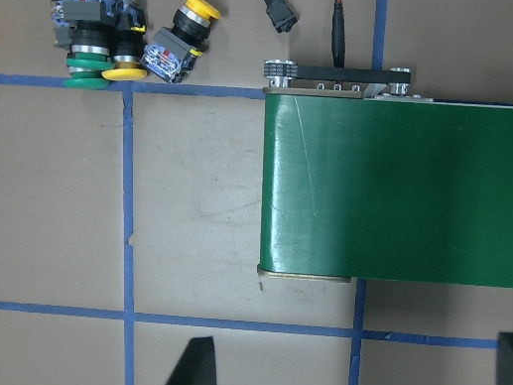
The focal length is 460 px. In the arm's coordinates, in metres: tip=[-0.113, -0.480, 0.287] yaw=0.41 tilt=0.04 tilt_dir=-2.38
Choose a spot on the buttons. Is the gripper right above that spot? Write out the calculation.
Buttons: pixel (101, 39)
Where the gripper would land: (343, 214)
Offset right in the picture ≈ -0.204 m
Offset up in the picture ≈ 0.151 m
Picture right, in the arm's axes = (cos(yaw), sin(yaw)) = (cos(0.41), sin(0.41)) = (0.917, 0.399)
Picture up, in the arm's axes = (-sin(yaw), cos(yaw)) = (-0.399, 0.917)
Move = offset right × picture right + offset up × picture up = -0.204 × (0.917, 0.399) + 0.151 × (-0.399, 0.917) = (-0.247, 0.057) m
New position = tip + move = (-0.113, -0.480) + (-0.247, 0.057) = (-0.360, -0.423) m
Distance to move = √((-0.247)² + 0.057²) = 0.253 m
Lined up (within 0.02 m)? 0.253 ≥ 0.02, so no
